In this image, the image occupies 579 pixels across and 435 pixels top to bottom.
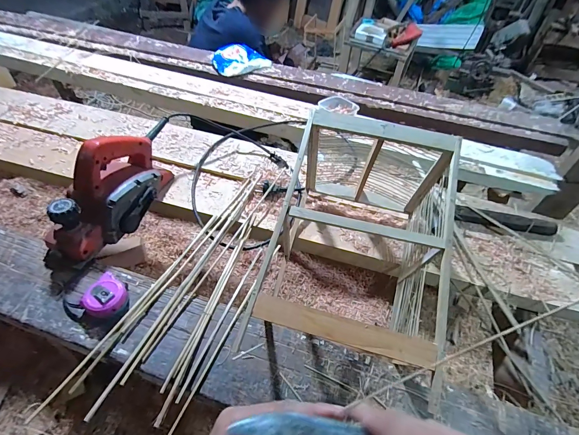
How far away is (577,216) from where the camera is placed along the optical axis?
5.127ft

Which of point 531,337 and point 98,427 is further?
point 98,427

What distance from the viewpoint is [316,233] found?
2.085ft

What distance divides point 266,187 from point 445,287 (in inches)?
16.24

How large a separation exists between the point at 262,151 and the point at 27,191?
100.7cm

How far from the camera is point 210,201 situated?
2.216 feet

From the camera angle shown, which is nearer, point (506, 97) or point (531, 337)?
point (531, 337)

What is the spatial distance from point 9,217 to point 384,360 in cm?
135.1

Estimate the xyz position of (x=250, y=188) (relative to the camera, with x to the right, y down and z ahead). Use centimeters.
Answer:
(-8.5, -6.3, 70.0)

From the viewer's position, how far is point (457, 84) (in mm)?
2149

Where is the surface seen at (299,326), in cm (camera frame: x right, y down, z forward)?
(1.2, 12.4, 36.1)

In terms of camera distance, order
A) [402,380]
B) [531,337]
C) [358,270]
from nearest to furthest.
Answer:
[402,380] < [531,337] < [358,270]

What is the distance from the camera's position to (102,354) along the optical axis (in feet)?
1.443

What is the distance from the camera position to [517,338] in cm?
58.8

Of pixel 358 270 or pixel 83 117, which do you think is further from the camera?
pixel 358 270

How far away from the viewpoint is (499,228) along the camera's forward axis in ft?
2.159

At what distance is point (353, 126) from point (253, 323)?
0.334 m

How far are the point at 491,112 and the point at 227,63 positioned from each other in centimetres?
83.2

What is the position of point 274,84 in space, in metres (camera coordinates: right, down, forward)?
(-0.049, -0.428, 1.021)

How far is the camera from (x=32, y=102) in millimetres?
869

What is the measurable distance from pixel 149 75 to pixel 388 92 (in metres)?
0.758

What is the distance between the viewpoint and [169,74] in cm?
102.6

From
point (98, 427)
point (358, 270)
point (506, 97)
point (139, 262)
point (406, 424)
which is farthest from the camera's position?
point (506, 97)
